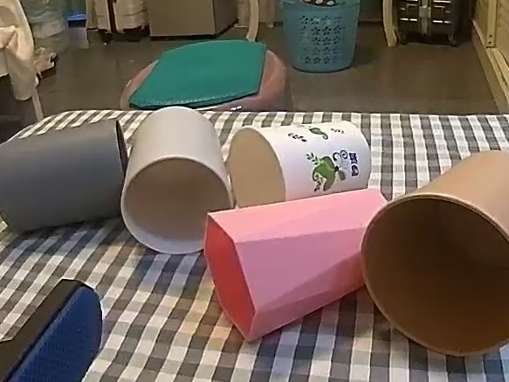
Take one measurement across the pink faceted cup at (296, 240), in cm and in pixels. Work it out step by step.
Physical size ~ 6.0 cm
Endpoints: (290, 200), (308, 314)
Size in the image = sqrt((308 - 290)**2 + (314 - 200)**2) = 115 px
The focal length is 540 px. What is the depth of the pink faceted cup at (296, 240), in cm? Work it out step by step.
Depth = focal length * physical size / size in the image = 540 * 6.0 / 115 = 28.2 cm
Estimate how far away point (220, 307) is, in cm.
29.2
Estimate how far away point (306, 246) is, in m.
0.263
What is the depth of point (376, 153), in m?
0.454
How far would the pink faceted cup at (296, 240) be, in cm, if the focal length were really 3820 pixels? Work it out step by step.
Depth = focal length * physical size / size in the image = 3820 * 6.0 / 115 = 199.3 cm
